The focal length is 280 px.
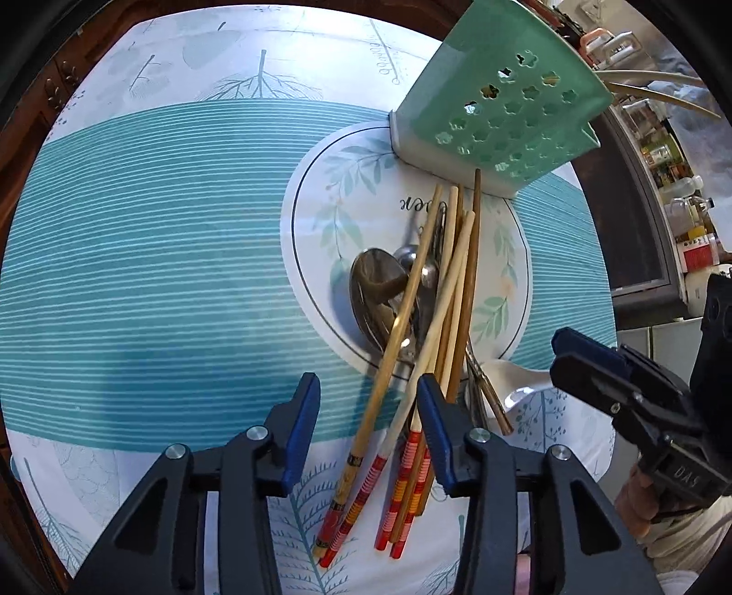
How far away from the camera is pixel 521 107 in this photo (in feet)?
0.359

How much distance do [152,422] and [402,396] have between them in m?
0.126

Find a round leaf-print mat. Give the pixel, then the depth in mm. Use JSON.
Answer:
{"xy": [320, 220], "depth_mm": 145}

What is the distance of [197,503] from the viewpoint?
0.199ft

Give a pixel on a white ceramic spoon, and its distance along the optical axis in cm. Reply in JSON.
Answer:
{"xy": [517, 385], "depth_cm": 16.5}

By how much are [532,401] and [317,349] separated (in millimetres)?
167

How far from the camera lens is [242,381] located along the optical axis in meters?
0.120

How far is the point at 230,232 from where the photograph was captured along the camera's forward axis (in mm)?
128

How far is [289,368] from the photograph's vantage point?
0.129 m

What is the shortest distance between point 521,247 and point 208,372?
23.3cm

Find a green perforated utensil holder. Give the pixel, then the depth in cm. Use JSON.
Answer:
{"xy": [499, 105], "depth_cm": 11.3}

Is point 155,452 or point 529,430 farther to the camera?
point 529,430

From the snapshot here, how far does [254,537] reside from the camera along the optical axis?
4.3 centimetres

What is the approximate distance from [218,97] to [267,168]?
3.16 inches

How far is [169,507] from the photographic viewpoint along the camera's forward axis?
46 millimetres

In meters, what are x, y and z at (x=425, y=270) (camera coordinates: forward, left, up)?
(0.150, -0.033, 0.022)

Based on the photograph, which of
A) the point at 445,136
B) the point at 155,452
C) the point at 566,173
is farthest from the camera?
the point at 566,173

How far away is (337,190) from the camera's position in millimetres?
151

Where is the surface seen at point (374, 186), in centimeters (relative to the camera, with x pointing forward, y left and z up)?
(16.0, -0.6, 7.6)

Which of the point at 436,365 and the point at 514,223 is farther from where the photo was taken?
the point at 514,223
